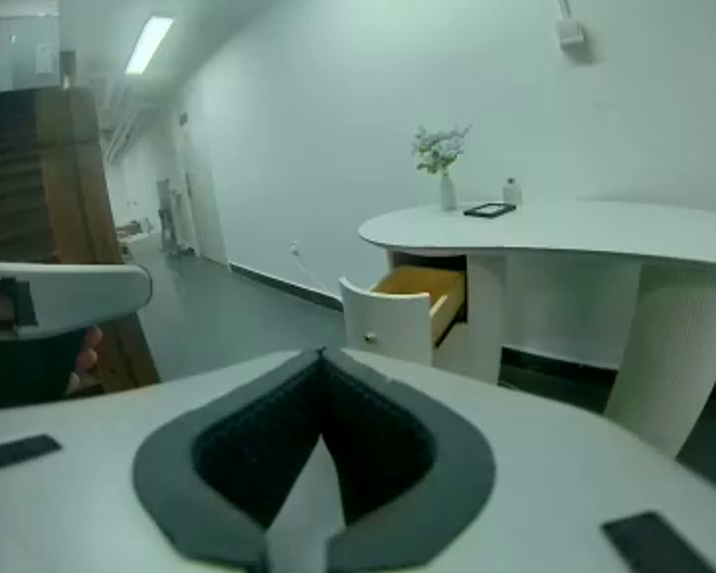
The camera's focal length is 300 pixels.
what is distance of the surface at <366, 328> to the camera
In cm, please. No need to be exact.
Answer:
Estimated at 73 cm.
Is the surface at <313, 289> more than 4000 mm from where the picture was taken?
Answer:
no
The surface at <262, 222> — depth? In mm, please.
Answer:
About 2238 mm.
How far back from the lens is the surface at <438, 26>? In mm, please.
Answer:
Maybe 909 mm.
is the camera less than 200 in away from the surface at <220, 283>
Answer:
yes
